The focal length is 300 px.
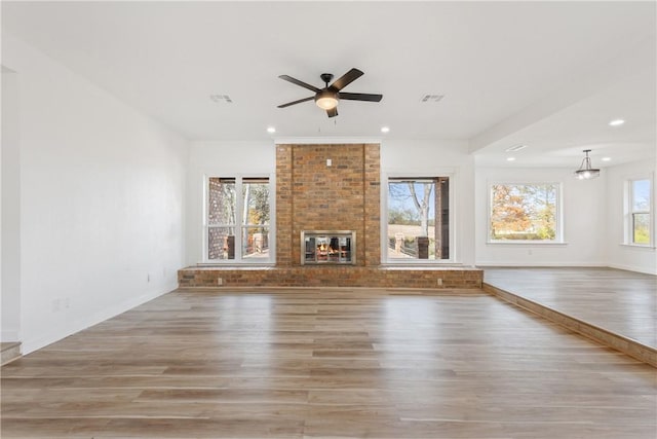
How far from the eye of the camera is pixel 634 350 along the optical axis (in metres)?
2.72

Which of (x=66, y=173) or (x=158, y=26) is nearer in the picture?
(x=158, y=26)

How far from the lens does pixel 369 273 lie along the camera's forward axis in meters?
5.53

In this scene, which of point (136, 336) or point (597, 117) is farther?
point (597, 117)

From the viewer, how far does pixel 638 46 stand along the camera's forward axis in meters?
2.59

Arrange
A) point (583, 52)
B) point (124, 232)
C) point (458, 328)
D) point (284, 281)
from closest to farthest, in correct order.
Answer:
point (583, 52) < point (458, 328) < point (124, 232) < point (284, 281)

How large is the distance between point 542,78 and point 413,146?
2.86 m

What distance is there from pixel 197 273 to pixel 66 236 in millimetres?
2493

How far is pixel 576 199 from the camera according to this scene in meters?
7.46

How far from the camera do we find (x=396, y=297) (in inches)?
189

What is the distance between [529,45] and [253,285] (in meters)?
5.05

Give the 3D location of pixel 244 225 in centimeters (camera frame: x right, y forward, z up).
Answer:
(-171, 617, -13)

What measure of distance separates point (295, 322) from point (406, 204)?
368 centimetres

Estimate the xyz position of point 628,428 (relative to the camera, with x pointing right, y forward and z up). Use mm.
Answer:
(1779, 1790, -1235)

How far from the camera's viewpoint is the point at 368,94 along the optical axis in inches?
138

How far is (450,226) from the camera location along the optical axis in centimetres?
615

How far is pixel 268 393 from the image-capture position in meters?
2.13

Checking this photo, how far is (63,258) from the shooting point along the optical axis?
3.11m

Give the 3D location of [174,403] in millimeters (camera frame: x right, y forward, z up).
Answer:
(-1025, 2004, -1219)

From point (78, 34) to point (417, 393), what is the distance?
12.9 ft

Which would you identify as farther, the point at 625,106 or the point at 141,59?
the point at 625,106

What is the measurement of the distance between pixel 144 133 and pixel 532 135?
587 centimetres

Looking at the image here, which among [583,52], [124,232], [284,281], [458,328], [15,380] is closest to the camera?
[15,380]
